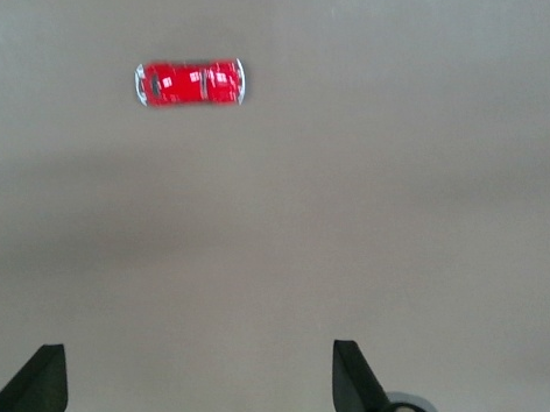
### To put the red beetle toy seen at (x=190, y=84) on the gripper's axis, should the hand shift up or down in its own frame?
up

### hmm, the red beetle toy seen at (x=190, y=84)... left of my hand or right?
left

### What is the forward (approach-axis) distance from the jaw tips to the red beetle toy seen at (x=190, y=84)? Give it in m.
0.338

